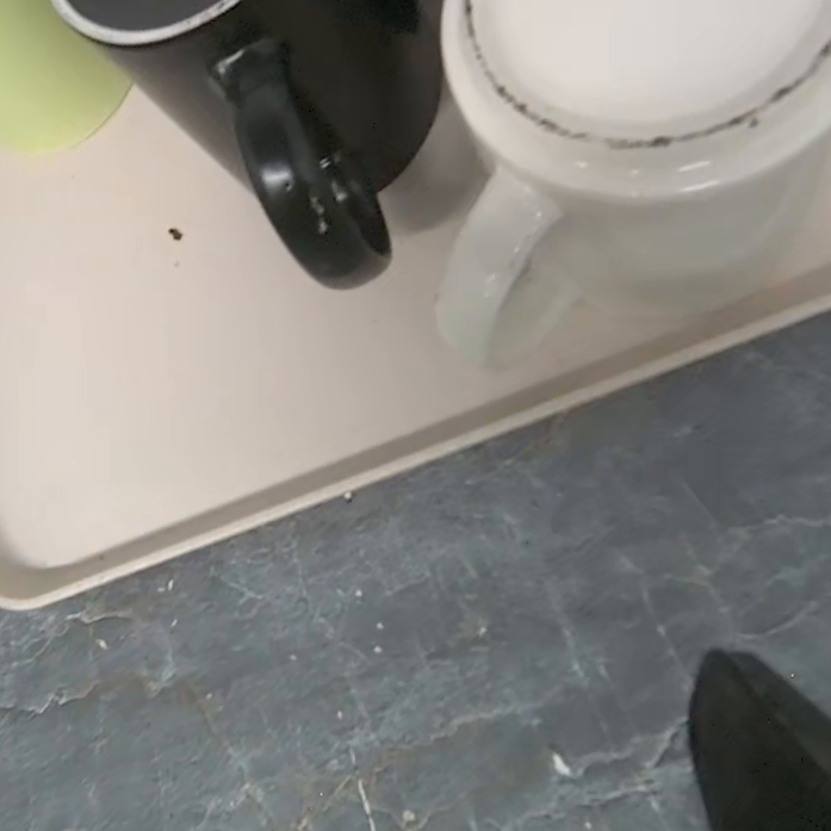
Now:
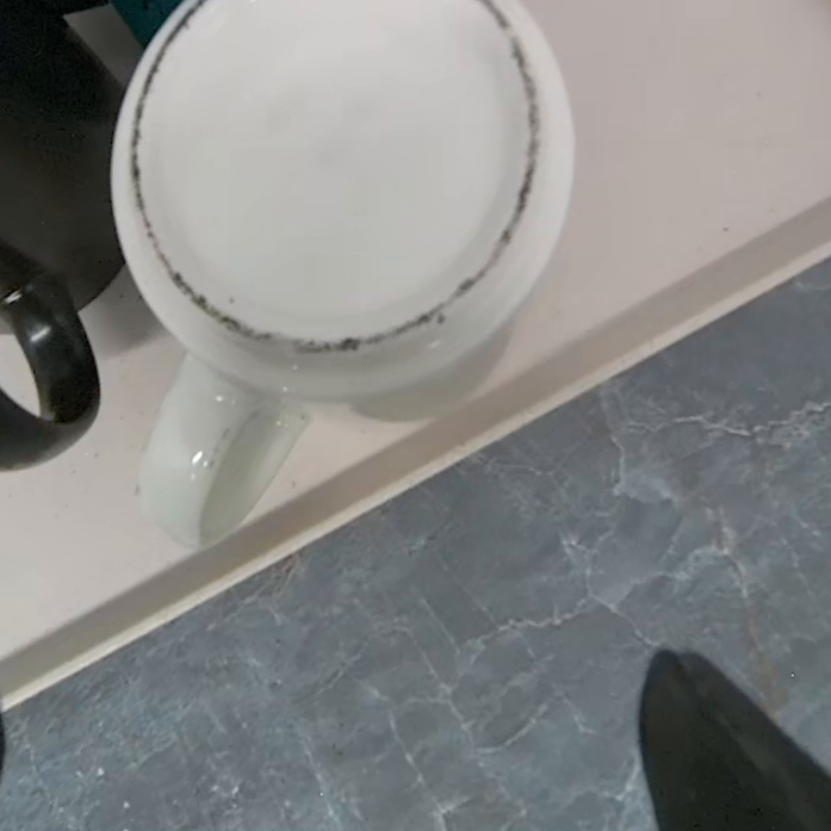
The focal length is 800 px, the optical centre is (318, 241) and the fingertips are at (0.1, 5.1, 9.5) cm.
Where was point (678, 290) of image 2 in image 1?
out of view
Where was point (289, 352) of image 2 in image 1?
[602, 149]
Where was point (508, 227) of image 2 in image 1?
[829, 43]
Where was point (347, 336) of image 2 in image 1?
[659, 135]
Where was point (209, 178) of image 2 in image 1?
[534, 9]
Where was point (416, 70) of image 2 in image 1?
out of view
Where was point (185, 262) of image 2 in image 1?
[509, 76]
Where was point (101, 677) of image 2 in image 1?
[366, 512]
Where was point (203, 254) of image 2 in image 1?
[526, 67]
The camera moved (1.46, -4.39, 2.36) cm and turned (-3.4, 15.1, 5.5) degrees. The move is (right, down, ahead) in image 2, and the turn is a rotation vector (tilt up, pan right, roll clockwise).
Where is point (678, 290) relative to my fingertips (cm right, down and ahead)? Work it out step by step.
Match in image 1: out of view, so can't triangulate
Depth by eye ≈ 19.7 cm
Right of the camera = (x - centre x) × depth / focal length = (678 - 318) × 19.7 / 800 = 8.9 cm
Down from the camera = (y - centre y) × depth / focal length = (290 - 241) × 19.7 / 800 = 1.2 cm
Offset = (right, down, depth) - fingertips = (8.9, 1.2, 19.7) - (0.1, 5.1, 9.5) = (8.8, -3.9, 10.2) cm
Is that point where the fingertips would close? no
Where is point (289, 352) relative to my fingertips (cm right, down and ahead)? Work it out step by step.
Match in image 1: (602, 149)
Lens distortion: small
Without the rotation = (602, 149) rotated by (3.4, -15.1, -5.5) degrees = (370, 91)
Shift in y = 91 - 352 = -261 px
Pixels from centre = 91 - 241 = -150 px
Depth = (focal length × move down - pixels from centre × move ahead) / shift = (800 × (-4.39) - (-150) × 2.36) / (-261) = (-3512 - (-354)) / (-261) = -3158 / (-261) = 12.1 cm
Right of the camera = (x - centre x) × depth / focal length = (289 - 318) × 12.1 / 800 = -0.4 cm
Down from the camera = (y - centre y) × depth / focal length = (352 - 241) × 12.1 / 800 = 1.7 cm
Offset = (right, down, depth) - fingertips = (-0.4, 1.7, 12.1) - (0.1, 5.1, 9.5) = (-0.5, -3.4, 2.6) cm
Is that point where the fingertips would close? no
